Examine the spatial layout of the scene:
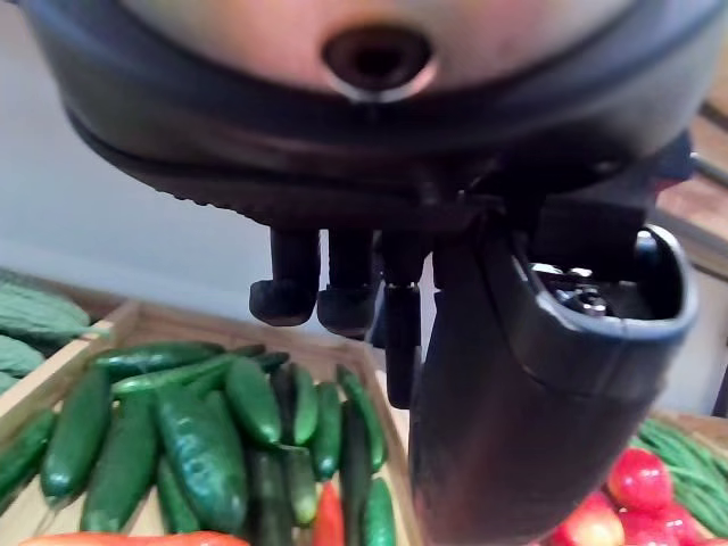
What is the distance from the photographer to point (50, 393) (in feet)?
1.058

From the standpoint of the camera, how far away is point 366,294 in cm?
13.4

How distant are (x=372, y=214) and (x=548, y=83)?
0.031 meters

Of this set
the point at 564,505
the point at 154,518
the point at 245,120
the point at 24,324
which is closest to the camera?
the point at 245,120

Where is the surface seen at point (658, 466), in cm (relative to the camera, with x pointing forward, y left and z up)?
(43.5, -35.9, -22.6)

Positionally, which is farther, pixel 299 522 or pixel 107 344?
pixel 107 344

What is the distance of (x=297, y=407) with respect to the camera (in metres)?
0.399

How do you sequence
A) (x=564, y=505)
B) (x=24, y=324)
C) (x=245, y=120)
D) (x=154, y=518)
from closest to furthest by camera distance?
(x=245, y=120)
(x=564, y=505)
(x=154, y=518)
(x=24, y=324)

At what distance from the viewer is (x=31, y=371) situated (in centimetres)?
34.5

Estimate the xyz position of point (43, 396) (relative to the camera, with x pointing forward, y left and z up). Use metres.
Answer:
(0.315, 0.319, -0.099)

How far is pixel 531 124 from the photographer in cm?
4.3

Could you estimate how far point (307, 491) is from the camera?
319 millimetres

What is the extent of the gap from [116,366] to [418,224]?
461 millimetres

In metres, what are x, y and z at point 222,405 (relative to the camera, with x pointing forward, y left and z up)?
(0.360, 0.168, -0.121)

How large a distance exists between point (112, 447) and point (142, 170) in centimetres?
34.1

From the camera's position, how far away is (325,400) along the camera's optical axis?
0.431 metres

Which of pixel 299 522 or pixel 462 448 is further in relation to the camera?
pixel 299 522

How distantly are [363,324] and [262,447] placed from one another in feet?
0.889

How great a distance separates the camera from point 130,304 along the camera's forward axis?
49.2 centimetres

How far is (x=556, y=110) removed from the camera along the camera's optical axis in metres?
0.042

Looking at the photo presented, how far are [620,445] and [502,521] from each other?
0.118ft

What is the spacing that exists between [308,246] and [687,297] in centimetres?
11.8

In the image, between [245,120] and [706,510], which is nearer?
[245,120]
